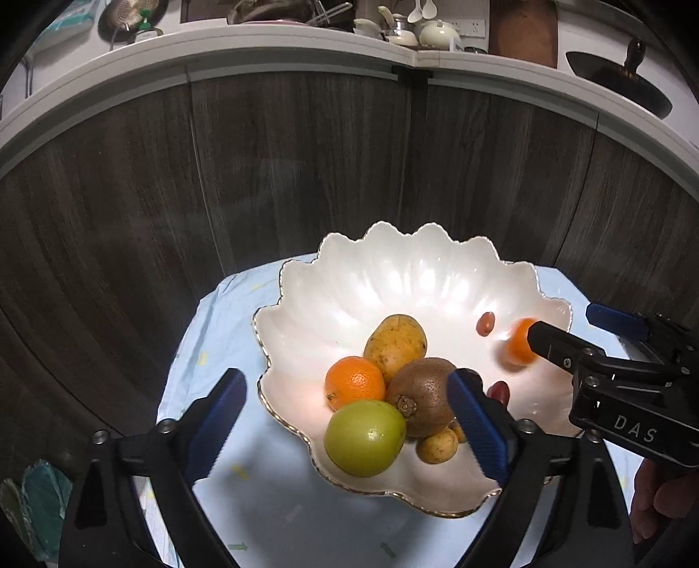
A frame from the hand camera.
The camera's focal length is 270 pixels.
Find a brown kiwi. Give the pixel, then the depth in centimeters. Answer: <422, 396>, 15.1 cm
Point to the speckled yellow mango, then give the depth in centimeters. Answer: <396, 343>, 20.4 cm
